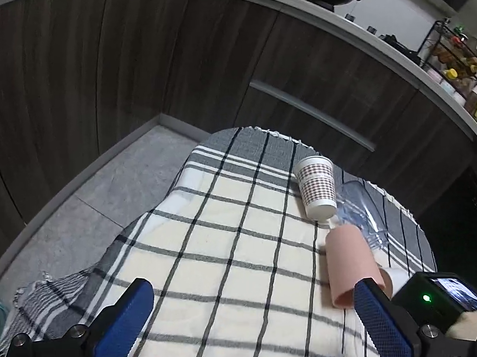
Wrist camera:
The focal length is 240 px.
- If the photo were read like a map with north at the top, which of the tall pink ceramic tumbler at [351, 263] or the patterned paper cup would be further north?
- the patterned paper cup
- Someone sharing the camera's viewpoint is told to glance toward the patterned paper cup. With 12 o'clock straight ahead, should they glance nearer 3 o'clock or 9 o'clock?
- 3 o'clock
- To centre the patterned paper cup, which direction would be productive to pan, right or left?
- right
- Would someone who claims the tall pink ceramic tumbler lies right of the image centre be mistaken?
- no
- After a horizontal flip of this frame, like a selfie preview, where would the tall pink ceramic tumbler appear: left or right?
- left
